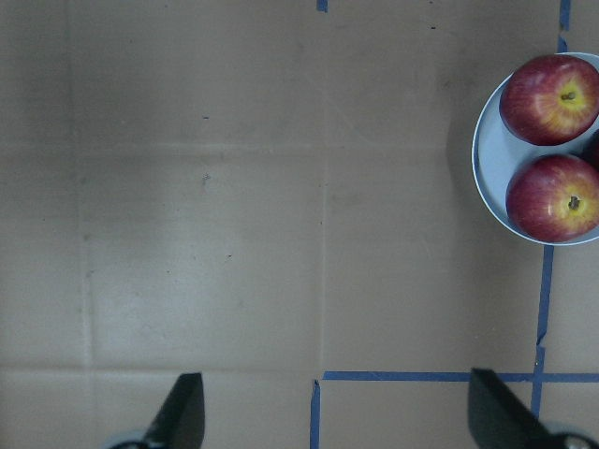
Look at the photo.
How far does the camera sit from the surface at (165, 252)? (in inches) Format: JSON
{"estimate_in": 17.7}
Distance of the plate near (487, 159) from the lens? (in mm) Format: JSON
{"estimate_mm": 429}
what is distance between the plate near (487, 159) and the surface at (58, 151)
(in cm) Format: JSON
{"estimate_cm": 42.9}
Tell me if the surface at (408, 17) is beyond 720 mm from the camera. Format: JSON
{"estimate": false}
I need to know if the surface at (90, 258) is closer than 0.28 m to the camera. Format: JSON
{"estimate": false}
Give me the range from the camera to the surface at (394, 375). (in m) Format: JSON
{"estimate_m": 0.465}
